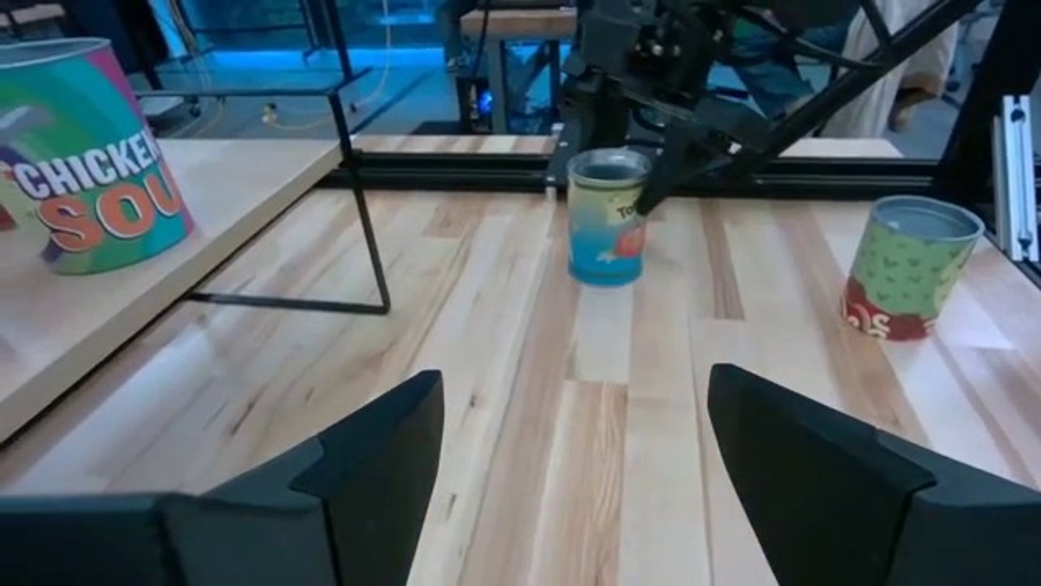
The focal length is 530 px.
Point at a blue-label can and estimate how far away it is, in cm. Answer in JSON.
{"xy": [610, 217], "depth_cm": 41.7}
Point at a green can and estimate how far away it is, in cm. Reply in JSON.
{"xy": [905, 267], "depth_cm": 35.4}
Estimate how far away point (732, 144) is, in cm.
36.9
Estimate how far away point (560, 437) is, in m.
0.332
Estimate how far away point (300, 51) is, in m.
4.311
